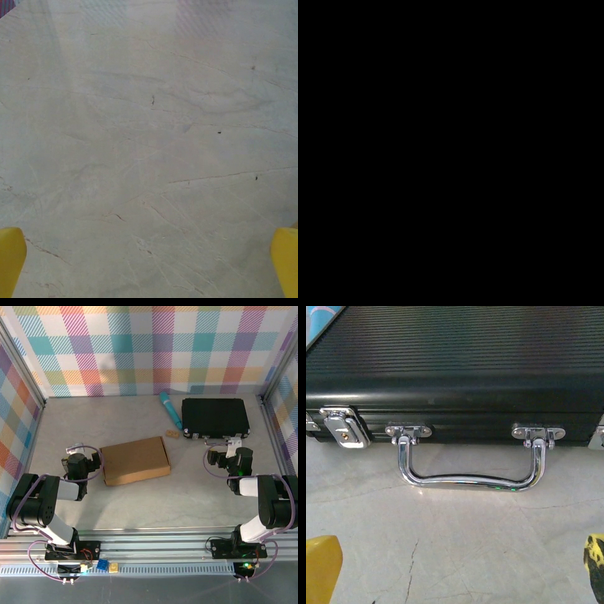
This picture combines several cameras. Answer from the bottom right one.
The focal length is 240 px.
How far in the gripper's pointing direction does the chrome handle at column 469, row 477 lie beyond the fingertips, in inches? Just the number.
3.3
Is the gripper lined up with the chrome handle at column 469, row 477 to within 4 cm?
yes
